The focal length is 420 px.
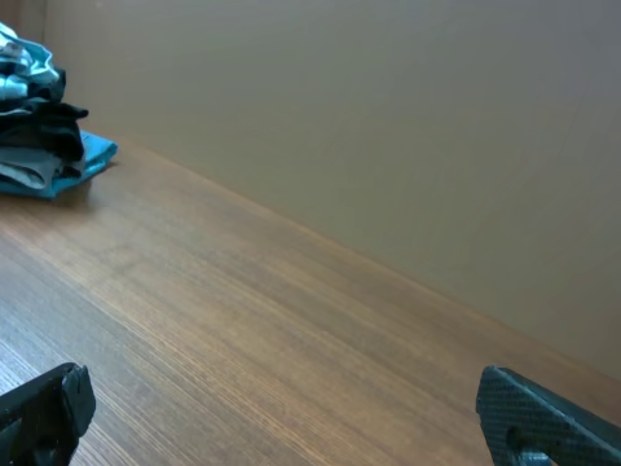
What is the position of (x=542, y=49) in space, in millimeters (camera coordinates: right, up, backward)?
(271, 214, -503)

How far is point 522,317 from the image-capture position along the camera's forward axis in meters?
0.58

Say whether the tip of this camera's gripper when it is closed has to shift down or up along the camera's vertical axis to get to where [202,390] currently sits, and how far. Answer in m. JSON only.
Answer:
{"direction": "down", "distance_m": 0.091}

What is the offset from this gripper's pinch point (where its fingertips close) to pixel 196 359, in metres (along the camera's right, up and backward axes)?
(-0.093, -0.074, -0.261)

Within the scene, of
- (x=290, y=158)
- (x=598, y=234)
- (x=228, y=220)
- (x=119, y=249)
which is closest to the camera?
(x=119, y=249)

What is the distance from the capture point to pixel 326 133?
2.114ft

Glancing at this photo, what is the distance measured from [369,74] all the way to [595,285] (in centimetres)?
39.9

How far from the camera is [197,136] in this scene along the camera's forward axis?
0.76 metres

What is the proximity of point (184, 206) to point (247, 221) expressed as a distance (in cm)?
9.8

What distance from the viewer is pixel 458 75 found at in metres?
0.55

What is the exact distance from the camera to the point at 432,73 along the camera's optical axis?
56.0 cm

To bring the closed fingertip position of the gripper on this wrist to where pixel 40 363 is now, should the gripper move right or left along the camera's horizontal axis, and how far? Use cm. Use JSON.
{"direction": "left", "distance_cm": 19.6}

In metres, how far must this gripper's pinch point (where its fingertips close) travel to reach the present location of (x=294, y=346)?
0.33

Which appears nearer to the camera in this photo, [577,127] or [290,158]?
[577,127]

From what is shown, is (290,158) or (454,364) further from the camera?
(290,158)

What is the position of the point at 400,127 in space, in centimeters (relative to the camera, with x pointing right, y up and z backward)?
(12.5, 14.8, -59.4)

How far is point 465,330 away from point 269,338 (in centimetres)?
27.2

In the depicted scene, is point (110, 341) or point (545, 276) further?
point (545, 276)

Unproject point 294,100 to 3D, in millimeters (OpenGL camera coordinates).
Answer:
(-26, 207, -655)

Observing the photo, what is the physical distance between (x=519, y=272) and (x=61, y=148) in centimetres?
61.6

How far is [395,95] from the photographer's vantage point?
58.8cm

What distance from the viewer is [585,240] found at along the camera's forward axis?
529 millimetres

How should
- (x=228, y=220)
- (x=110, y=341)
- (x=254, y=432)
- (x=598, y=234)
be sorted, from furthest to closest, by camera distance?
(x=228, y=220) > (x=598, y=234) > (x=110, y=341) > (x=254, y=432)

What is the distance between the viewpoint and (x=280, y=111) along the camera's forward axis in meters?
0.67

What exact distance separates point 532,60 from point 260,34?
38.6 centimetres

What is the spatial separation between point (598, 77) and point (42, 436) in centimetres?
59.5

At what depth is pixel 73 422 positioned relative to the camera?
85 mm
